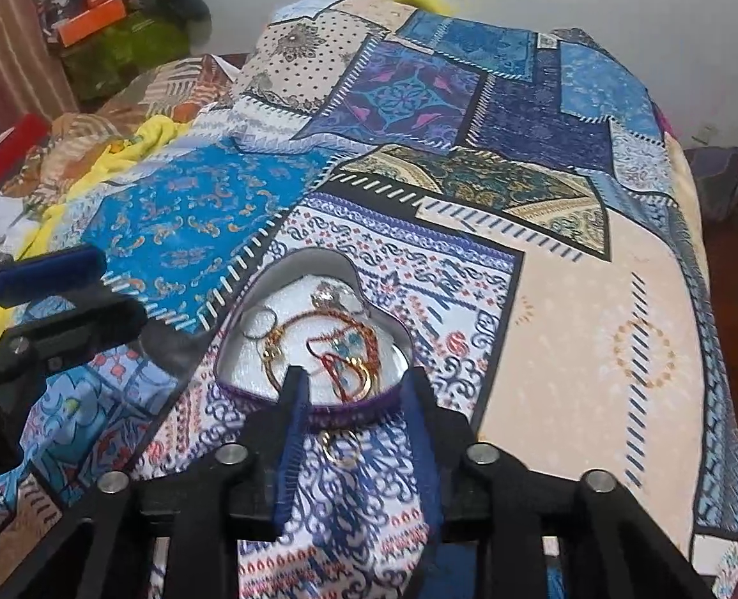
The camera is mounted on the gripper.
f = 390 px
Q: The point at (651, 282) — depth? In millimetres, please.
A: 261
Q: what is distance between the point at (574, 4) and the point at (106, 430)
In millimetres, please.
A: 1530
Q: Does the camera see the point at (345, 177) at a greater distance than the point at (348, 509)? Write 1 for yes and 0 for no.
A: 1
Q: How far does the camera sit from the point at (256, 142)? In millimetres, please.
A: 458
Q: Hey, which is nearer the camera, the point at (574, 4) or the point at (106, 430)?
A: point at (106, 430)
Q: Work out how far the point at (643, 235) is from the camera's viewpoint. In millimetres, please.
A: 300
